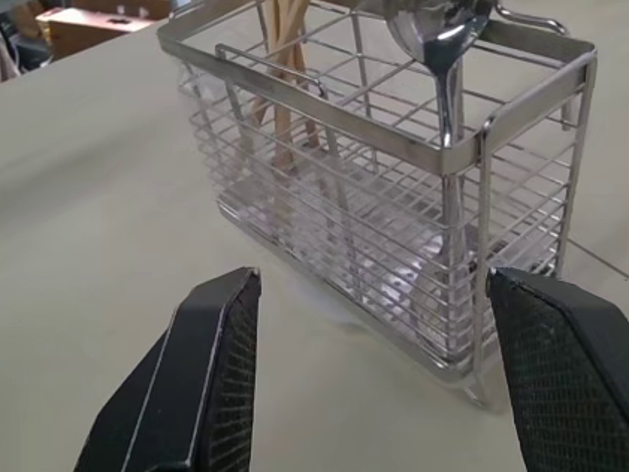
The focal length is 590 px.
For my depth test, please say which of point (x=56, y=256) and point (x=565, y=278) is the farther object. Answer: point (x=56, y=256)
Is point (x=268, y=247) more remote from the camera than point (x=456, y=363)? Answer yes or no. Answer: yes
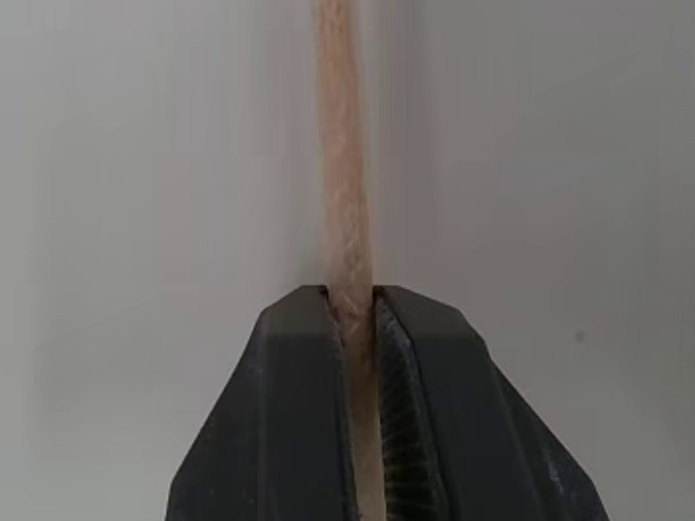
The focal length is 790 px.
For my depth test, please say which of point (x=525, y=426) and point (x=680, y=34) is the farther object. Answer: point (x=680, y=34)
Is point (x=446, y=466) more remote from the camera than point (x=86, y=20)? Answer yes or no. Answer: no
